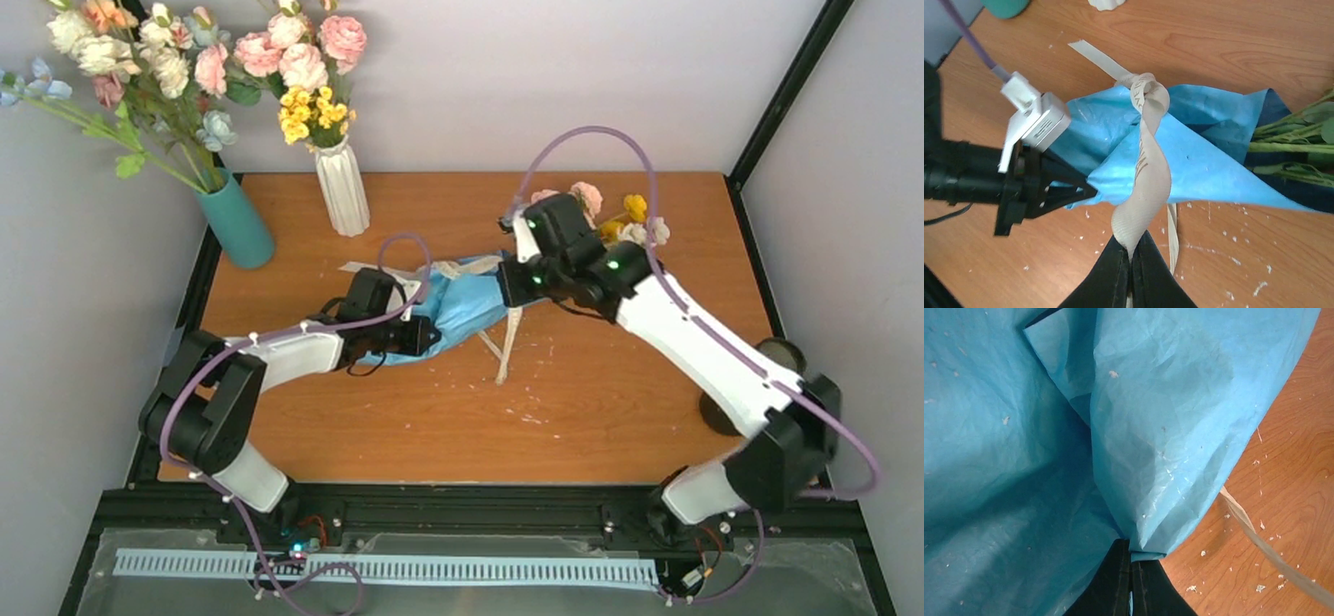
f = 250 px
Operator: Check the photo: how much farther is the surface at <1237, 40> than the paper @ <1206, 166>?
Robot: Along the optical axis, the surface at <1237, 40> is offset behind the paper @ <1206, 166> by 128 mm.
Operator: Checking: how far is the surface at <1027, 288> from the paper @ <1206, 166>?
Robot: Measured point to point, the surface at <1027, 288> and the paper @ <1206, 166> are 291 mm apart.
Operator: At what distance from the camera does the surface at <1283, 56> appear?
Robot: As far as I can tell, the surface at <1283, 56> is 344 mm from the camera.
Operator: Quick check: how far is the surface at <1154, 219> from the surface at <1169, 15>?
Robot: The surface at <1154, 219> and the surface at <1169, 15> are 327 mm apart.
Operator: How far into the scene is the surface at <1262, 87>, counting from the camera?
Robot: Seen from the camera, the surface at <1262, 87> lies at a depth of 338 mm.
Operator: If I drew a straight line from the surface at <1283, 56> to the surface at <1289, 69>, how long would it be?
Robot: The real-world distance between the surface at <1283, 56> and the surface at <1289, 69> is approximately 23 mm.
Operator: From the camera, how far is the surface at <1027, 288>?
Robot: Measured from the camera, the surface at <1027, 288> is 339 mm away.
